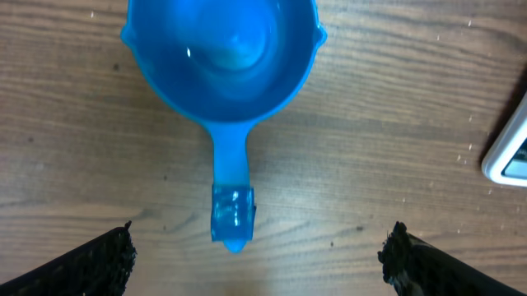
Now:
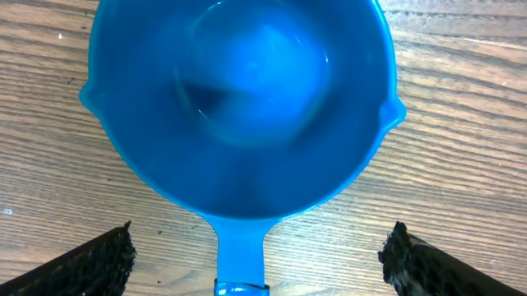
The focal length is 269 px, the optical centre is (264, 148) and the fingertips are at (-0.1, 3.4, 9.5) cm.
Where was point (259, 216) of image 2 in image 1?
[242, 121]
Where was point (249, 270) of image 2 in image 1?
[238, 171]
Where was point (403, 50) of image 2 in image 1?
[336, 14]
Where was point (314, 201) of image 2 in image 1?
[277, 103]
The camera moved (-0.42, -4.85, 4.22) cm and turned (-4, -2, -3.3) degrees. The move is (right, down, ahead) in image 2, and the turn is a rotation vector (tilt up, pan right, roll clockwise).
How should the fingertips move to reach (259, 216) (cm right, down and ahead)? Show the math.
Match in image 1: (242, 121)
Lens distortion: small
Corrected for the turn = (242, 121) rotated by (4, 2, 3.3) degrees = (253, 101)
Disparity in y = 101 - 216 = -115 px
Pixels from centre = 101 - 148 = -47 px
Depth = (focal length · move down - pixels from centre · move ahead) / disparity = (269 · (-4.85) - (-47) · 4.22) / (-115) = (-1304.65 - (-198.34)) / (-115) = -1106.31 / (-115) = 9.6 cm
Right of the camera = (x - centre x) · depth / focal length = (259 - 264) · 9.6 / 269 = -0.2 cm
Down from the camera = (y - centre y) · depth / focal length = (216 - 148) · 9.6 / 269 = 2.4 cm
From the fingertips = (right, down, depth) - fingertips = (-0.2, 2.4, 9.6) - (-0.1, 3.4, 9.5) = (-0.1, -1.0, 0.1) cm
Between the fingers? yes
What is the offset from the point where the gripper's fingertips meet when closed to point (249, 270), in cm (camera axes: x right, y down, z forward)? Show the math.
Match in image 1: (238, 171)
Lens distortion: small
Corrected for the turn = (238, 171) rotated by (4, 2, 3.3) degrees = (247, 151)
Disparity in y = 151 - 270 = -119 px
Pixels from centre = 151 - 148 = 3 px
Depth = (focal length · move down - pixels from centre · move ahead) / disparity = (269 · (-4.85) - 3 · 4.22) / (-119) = (-1304.65 - 12.66) / (-119) = -1317.31 / (-119) = 11.1 cm
Right of the camera = (x - centre x) · depth / focal length = (249 - 264) · 11.1 / 269 = -0.6 cm
Down from the camera = (y - centre y) · depth / focal length = (270 - 148) · 11.1 / 269 = 5.0 cm
From the fingertips = (right, down, depth) - fingertips = (-0.6, 5.0, 11.1) - (-0.1, 3.4, 9.5) = (-0.5, 1.6, 1.6) cm
Between the fingers? no
